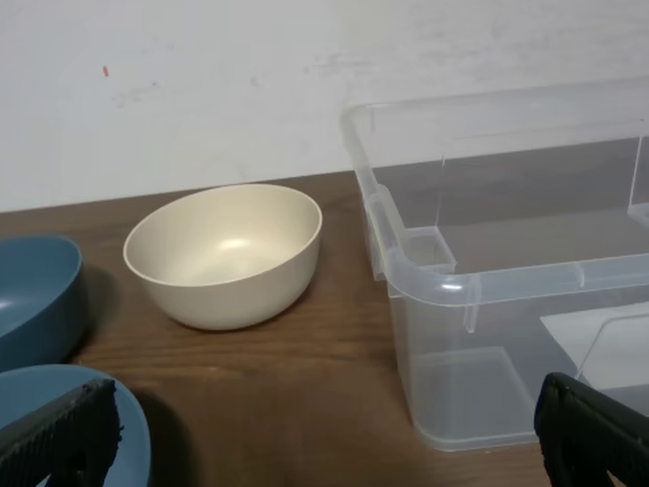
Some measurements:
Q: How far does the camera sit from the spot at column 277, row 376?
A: Approx. 30.6 centimetres
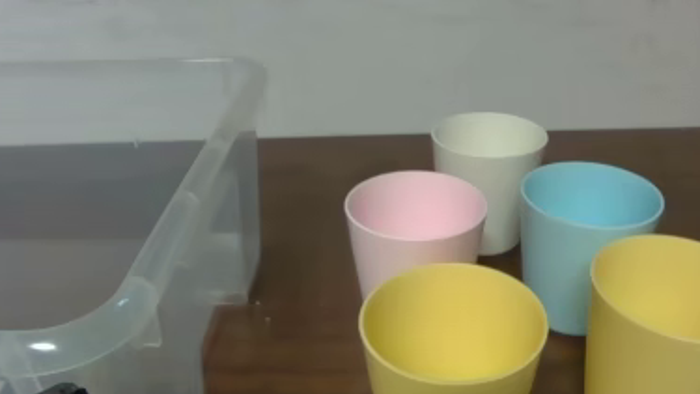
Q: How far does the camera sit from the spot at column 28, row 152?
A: Approx. 40.7 centimetres
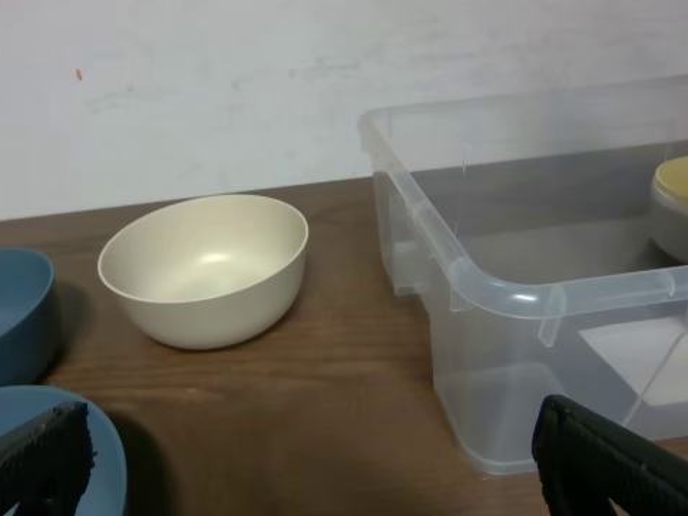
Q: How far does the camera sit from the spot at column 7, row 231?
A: Approx. 54.3 centimetres
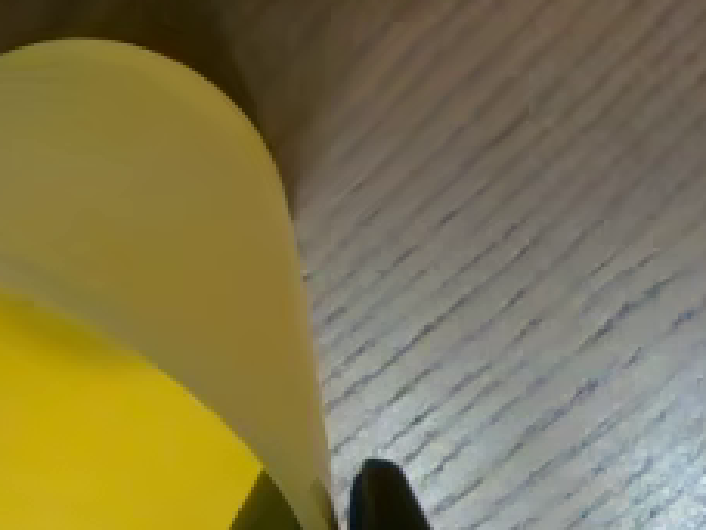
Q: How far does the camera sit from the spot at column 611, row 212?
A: Approx. 15.4 centimetres
